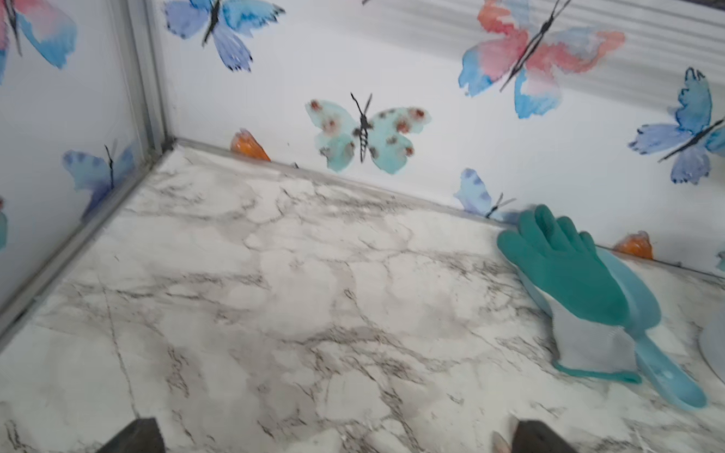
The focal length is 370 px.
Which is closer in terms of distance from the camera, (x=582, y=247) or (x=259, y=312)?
(x=259, y=312)

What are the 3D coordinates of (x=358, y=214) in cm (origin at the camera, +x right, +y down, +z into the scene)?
(-0.7, -1.3, 43.8)

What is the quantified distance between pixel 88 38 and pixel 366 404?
433mm

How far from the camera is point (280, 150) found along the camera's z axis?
474 millimetres

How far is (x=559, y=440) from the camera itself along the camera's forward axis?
0.084 meters

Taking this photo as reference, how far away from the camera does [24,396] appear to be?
235 millimetres

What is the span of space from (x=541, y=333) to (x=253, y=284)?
0.284 meters

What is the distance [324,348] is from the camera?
0.311 meters

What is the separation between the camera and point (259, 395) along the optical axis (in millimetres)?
273

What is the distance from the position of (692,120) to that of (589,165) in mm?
98

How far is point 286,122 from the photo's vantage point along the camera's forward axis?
1.473 ft

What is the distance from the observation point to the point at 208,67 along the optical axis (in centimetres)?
41.0

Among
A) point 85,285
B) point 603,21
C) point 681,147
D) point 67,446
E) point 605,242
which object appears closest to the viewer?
point 67,446

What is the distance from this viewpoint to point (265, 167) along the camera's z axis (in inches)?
18.56

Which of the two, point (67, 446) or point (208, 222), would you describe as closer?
point (67, 446)

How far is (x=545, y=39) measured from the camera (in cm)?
38.3

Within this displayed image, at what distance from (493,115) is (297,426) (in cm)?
36.2

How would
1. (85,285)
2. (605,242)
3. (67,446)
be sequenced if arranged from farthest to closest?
(605,242), (85,285), (67,446)

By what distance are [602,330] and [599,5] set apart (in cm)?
28.2

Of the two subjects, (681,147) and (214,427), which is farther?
(681,147)

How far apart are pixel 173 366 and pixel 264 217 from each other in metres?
0.173

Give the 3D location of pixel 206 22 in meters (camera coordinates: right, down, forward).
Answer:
(-0.169, -0.205, 0.381)

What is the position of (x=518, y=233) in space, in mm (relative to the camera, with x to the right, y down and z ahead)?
(184, 8, 457)
